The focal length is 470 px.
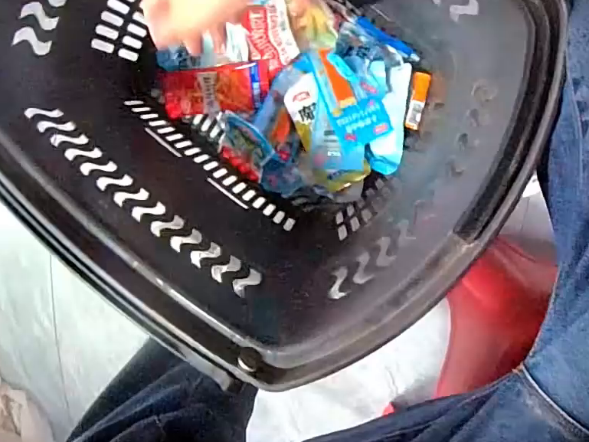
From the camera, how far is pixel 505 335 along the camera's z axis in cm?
41.1

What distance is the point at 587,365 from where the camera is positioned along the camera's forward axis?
23.5cm

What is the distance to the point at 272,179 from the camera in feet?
2.046

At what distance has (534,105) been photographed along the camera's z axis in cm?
27.4

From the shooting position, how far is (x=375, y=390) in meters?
0.756

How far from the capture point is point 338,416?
769 mm

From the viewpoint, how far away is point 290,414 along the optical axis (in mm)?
779

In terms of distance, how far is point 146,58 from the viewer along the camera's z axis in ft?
2.015

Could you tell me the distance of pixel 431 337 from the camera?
74.8cm
